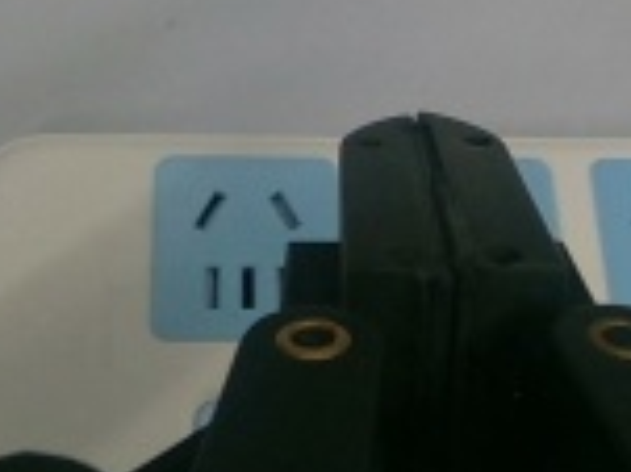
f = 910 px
Prompt: Determine whether the point at (311, 194) is positioned farther from the camera than the point at (495, 340).
Response: Yep.

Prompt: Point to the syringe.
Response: No syringe visible.

Prompt: is there a power strip here
Response: Yep.

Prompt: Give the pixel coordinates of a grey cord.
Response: Not in the image.

